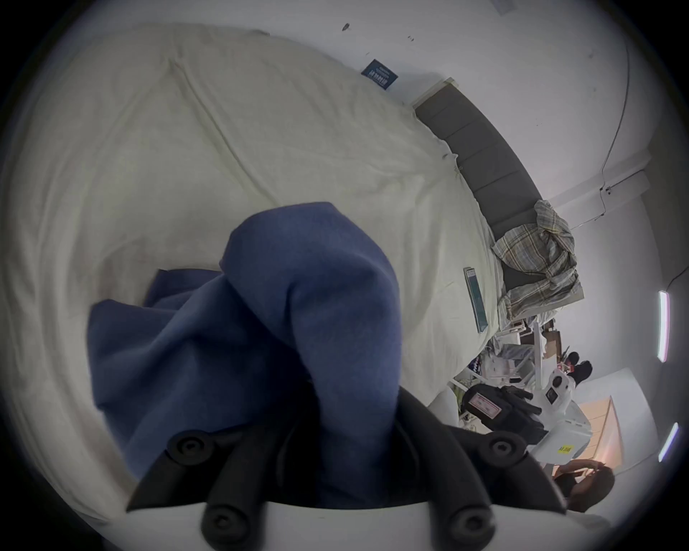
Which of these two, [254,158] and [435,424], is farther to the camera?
[254,158]

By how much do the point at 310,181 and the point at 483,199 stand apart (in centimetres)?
74.4

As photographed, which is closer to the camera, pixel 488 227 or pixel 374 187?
pixel 374 187

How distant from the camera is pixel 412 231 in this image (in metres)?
0.318

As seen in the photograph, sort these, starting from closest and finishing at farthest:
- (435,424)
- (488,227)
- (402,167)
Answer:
(435,424) < (402,167) < (488,227)

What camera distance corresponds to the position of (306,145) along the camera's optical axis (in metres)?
0.230

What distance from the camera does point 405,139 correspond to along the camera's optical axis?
47.4 cm

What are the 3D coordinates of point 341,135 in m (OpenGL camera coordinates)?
(-0.006, 0.233, -0.288)

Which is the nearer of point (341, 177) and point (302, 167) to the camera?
point (302, 167)

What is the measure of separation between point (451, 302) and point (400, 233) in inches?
7.06

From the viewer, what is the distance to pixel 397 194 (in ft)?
1.062

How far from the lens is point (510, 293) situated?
1.806ft

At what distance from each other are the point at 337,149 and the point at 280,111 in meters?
0.104

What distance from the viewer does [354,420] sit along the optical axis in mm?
60

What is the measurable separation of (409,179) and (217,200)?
36.6 cm

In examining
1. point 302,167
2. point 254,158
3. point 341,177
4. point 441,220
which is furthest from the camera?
point 441,220

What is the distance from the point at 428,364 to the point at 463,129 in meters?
0.975

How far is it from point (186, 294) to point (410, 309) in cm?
24.4

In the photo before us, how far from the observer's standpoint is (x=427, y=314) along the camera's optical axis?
27.8 centimetres

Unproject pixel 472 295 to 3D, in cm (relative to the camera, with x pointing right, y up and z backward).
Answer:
(31.0, -4.8, -43.6)

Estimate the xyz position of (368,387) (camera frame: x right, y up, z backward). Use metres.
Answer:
(0.008, -0.037, -0.060)

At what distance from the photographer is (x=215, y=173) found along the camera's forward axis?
14.6cm

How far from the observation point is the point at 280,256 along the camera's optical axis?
6.5cm
